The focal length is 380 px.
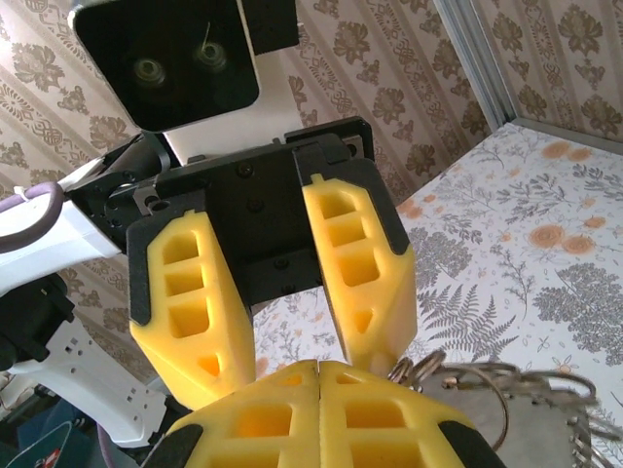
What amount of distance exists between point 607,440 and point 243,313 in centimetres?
37.0

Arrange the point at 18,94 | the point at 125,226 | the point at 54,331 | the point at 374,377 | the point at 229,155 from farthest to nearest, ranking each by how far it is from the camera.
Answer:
the point at 18,94 → the point at 54,331 → the point at 125,226 → the point at 229,155 → the point at 374,377

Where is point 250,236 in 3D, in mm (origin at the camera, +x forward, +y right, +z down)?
(157, -26, 1)

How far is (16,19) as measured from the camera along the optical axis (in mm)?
546

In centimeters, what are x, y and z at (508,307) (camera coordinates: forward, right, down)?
(46.6, 24.0, 9.1)

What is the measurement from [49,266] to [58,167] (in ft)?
1.507

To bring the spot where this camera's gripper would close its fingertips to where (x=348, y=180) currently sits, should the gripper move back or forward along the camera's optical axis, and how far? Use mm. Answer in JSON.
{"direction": "forward", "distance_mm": 33}

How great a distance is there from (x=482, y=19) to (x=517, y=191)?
31.2 cm

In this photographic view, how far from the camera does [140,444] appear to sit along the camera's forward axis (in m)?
0.472

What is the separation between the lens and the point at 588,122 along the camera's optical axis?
59.4cm

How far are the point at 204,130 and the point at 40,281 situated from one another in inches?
13.37

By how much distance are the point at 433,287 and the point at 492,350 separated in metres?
0.134

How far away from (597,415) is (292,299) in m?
0.508

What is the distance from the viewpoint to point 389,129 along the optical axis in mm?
747

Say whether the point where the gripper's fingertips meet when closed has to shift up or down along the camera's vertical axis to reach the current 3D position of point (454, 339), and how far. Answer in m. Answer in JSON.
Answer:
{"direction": "down", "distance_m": 0.099}

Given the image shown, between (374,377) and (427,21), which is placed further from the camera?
(427,21)

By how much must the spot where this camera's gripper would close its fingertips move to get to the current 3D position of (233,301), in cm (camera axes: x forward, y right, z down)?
(2.8, -2.7, -1.4)

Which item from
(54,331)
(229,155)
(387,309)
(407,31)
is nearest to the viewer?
(387,309)

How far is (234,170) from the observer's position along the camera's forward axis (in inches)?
5.51

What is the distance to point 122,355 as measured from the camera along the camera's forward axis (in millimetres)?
841

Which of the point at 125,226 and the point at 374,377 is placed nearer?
the point at 374,377

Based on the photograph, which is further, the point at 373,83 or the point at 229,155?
the point at 373,83

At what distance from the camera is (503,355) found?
0.430 meters

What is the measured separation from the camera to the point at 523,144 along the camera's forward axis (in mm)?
654

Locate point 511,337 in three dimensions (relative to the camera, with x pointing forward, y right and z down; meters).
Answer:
(0.437, 0.229, 0.121)

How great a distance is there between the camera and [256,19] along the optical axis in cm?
11.1

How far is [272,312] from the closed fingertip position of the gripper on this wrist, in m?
0.687
